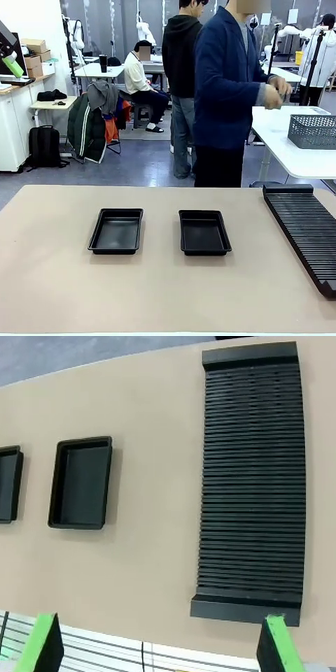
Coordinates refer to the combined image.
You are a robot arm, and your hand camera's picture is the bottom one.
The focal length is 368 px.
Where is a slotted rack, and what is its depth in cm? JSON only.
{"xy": [250, 480], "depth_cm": 60.1}
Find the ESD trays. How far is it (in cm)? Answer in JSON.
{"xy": [82, 483], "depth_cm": 77.3}
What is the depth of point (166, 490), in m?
0.689
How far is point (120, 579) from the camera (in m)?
0.709
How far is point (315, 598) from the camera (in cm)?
55.4
